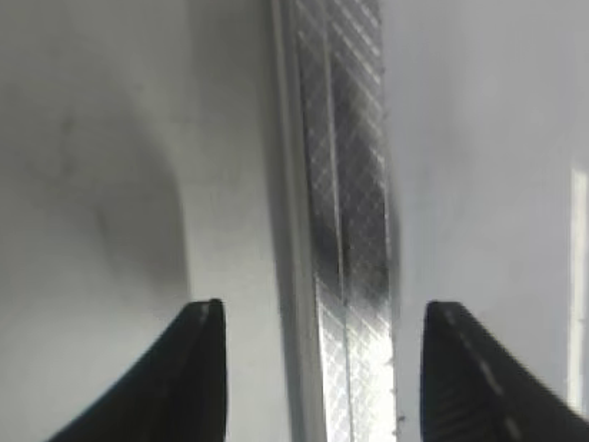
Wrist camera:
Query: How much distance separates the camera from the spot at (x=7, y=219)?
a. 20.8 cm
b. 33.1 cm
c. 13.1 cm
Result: c. 13.1 cm
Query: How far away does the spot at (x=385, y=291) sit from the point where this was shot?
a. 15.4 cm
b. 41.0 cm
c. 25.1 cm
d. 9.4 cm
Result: a. 15.4 cm
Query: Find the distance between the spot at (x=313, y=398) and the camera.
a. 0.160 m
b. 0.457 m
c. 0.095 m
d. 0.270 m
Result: a. 0.160 m
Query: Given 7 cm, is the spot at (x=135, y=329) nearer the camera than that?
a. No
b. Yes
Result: a. No
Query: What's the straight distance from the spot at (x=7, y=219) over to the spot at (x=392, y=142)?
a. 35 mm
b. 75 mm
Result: b. 75 mm
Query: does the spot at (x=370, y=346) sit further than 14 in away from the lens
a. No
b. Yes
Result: a. No
